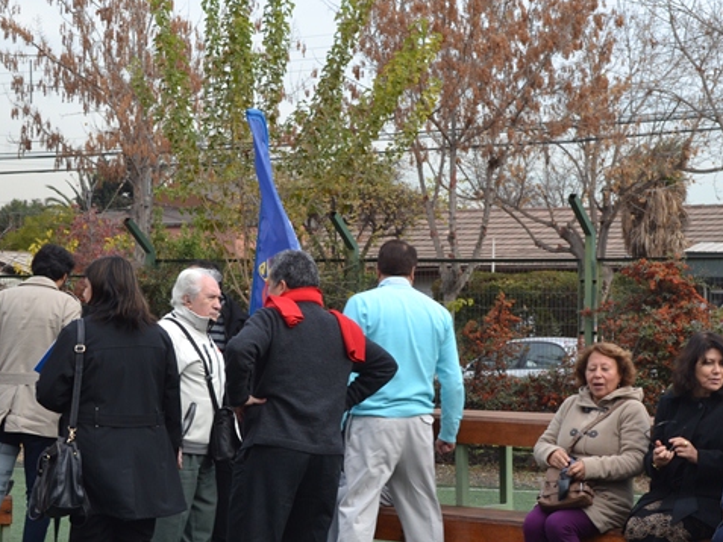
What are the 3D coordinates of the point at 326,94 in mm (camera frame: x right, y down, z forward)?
(-346, -1794, 14683)

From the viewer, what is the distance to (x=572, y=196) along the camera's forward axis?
11.3m

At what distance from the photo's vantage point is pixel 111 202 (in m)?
33.3

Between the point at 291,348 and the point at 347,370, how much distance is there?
33 centimetres

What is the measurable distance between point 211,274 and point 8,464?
5.33ft

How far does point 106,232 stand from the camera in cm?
3225

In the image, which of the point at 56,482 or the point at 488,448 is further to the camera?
the point at 488,448

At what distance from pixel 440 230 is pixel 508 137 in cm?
694

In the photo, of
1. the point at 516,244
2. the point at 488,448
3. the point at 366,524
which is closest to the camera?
the point at 366,524

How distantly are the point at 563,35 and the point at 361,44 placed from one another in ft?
11.0

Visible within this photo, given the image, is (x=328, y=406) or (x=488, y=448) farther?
(x=488, y=448)

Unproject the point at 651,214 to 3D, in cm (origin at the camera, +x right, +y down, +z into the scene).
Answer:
(561, -111, 2736)

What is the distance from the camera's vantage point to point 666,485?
260 inches

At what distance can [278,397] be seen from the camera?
20.3ft

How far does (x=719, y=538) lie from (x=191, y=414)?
2635 millimetres

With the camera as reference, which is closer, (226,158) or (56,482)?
(56,482)

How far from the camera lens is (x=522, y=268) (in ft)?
46.0

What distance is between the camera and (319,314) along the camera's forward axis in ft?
21.0

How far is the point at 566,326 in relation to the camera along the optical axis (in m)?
13.0

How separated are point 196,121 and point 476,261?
3.37 metres

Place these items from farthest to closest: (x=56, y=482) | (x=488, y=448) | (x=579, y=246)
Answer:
(x=579, y=246) → (x=488, y=448) → (x=56, y=482)

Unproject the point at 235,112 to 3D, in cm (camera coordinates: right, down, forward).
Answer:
(-122, -155, 1420)

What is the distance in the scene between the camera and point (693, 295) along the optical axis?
12.4 meters
